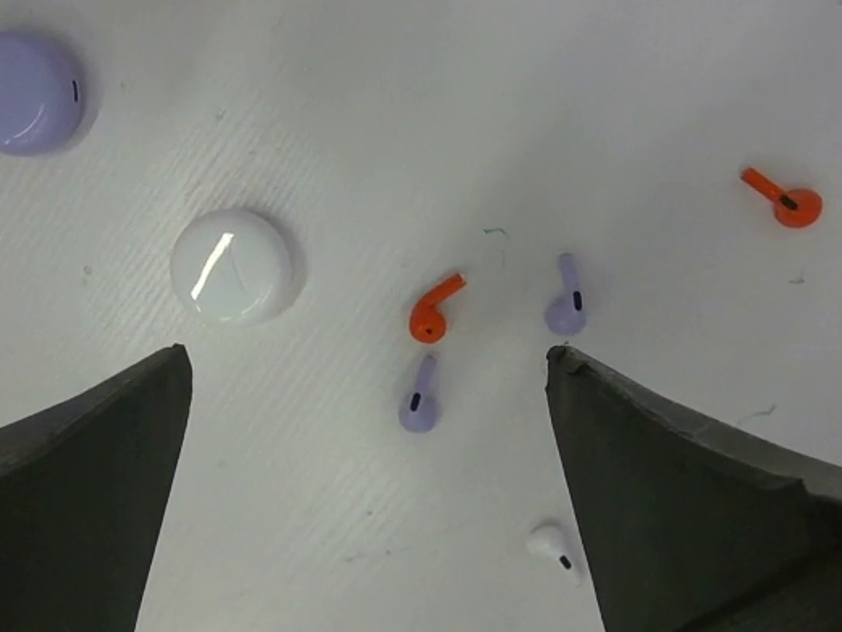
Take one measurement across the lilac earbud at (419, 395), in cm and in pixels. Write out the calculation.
Real size ~ 2.8 cm
Edge pixels: (419, 366), (419, 432)
Size in pixels = 432 - 366 = 66 px
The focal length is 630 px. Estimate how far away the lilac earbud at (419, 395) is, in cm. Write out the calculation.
Depth = focal length * real size / size in pixels = 630 * 2.8 / 66 = 26.7 cm
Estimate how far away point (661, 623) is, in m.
0.09
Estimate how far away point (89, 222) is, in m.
0.27
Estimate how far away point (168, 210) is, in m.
0.27
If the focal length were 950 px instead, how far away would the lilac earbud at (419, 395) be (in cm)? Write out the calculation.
Depth = focal length * real size / size in pixels = 950 * 2.8 / 66 = 40.3 cm
